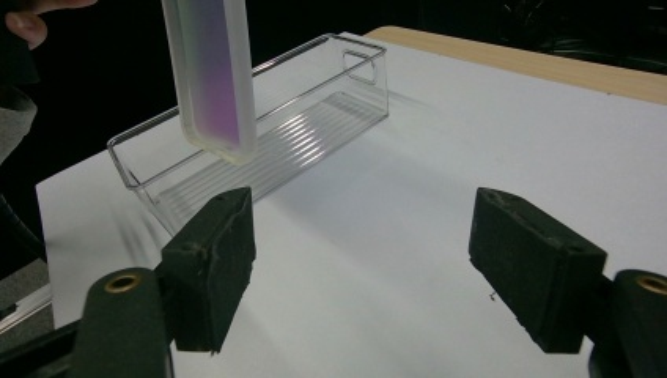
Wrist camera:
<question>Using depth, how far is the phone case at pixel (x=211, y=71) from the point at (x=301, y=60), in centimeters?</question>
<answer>Roughly 23.6 centimeters.</answer>
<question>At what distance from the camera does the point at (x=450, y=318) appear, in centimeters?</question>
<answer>Roughly 20.1 centimeters.</answer>
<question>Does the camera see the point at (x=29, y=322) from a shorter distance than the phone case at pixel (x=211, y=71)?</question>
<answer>No.</answer>
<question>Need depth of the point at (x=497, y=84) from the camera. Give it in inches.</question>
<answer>Roughly 14.8 inches.</answer>
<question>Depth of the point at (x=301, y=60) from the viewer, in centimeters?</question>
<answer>Roughly 40.5 centimeters.</answer>
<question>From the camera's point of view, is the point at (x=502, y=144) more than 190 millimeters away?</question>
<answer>Yes.</answer>
